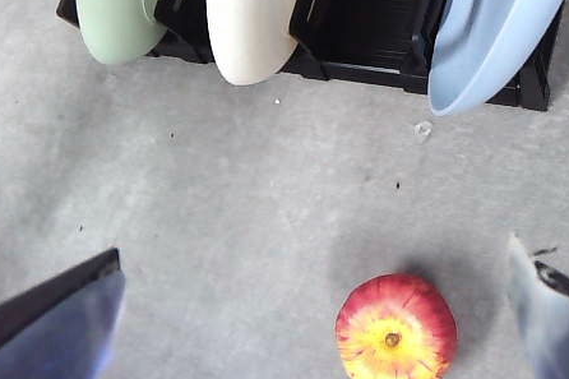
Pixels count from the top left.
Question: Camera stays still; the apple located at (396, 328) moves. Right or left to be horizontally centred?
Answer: left

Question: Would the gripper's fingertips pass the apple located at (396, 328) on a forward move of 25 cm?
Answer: yes

